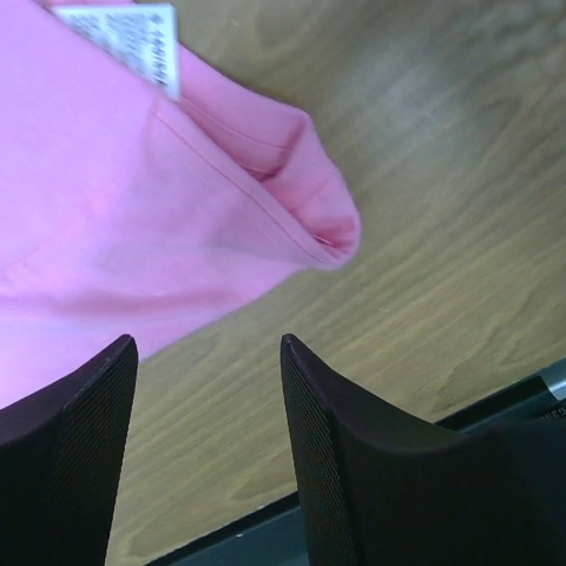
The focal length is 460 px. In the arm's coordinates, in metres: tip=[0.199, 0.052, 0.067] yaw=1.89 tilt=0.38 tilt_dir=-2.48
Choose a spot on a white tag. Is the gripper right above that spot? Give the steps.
White tag: at (139, 34)
Going straight down, the gripper lands at: (228, 264)
Gap right in the image ≈ -0.029 m
Gap up in the image ≈ 0.088 m
Image right, in the arm's axes = (cos(yaw), sin(yaw)) = (cos(1.89), sin(1.89)) = (-0.314, 0.949)
Image up, in the arm's axes = (-sin(yaw), cos(yaw)) = (-0.949, -0.314)
Move = gap right × image right + gap up × image up = -0.029 × (-0.314, 0.949) + 0.088 × (-0.949, -0.314) = (-0.074, -0.055) m
Target = tip + move = (0.199, 0.052) + (-0.074, -0.055) = (0.125, -0.003) m
Distance to move = √((-0.074)² + (-0.055)²) = 0.092 m
Lined up (within 0.02 m)? 0.092 ≥ 0.02, so no
